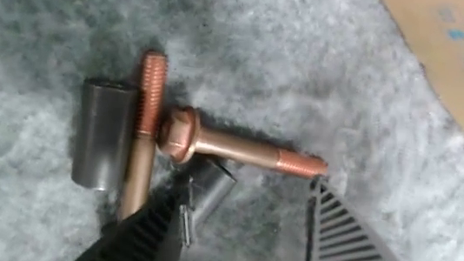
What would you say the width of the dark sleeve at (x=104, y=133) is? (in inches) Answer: ~0.7 in
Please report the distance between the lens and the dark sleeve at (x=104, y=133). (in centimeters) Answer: ~12.6 cm
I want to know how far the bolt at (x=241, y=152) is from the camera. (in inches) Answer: ~5.8 in
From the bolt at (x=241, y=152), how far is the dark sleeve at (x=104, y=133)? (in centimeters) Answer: ~5.2 cm
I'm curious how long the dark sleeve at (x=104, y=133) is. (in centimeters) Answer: ~3.6 cm
